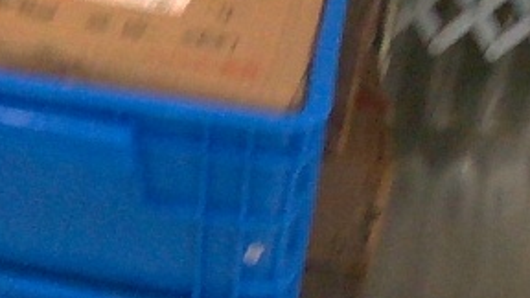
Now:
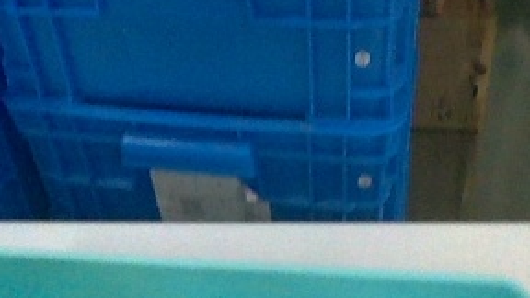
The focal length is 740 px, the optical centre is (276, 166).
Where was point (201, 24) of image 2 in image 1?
[87, 200]
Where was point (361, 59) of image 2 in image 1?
[252, 253]
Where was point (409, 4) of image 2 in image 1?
[306, 200]
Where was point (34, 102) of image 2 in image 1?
out of view
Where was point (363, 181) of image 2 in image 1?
out of view
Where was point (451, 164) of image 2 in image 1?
out of view
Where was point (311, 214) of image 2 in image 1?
out of view
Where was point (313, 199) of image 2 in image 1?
out of view
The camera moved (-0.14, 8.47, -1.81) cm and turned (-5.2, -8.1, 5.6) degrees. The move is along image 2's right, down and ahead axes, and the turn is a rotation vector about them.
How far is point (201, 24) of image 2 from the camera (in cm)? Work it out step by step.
Same point in image 1: (87, 200)
Lens distortion: small
Without the rotation = (87, 200) rotated by (5.2, 8.1, -5.6) degrees = (196, 146)
Parallax in y = 146 - 24 = 122 px
Pixels from centre = 146 - 166 = -20 px
Depth = (focal length · move down - pixels from centre · move ahead) / parallax = (740 · 8.47 - (-20) · (-1.81)) / 122 = (6267.8 - 36.2) / 122 = 6231.6 / 122 = 51.1 cm
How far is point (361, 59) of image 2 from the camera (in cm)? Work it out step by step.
Same point in image 1: (252, 253)
Lens distortion: small
Without the rotation = (252, 253) rotated by (5.2, 8.1, -5.6) degrees = (362, 183)
Parallax in y = 183 - 59 = 124 px
Pixels from centre = 183 - 166 = 17 px
Depth = (focal length · move down - pixels from centre · move ahead) / parallax = (740 · 8.47 - 17 · (-1.81)) / 124 = (6267.8 - (-30.77)) / 124 = 6298.57 / 124 = 50.8 cm
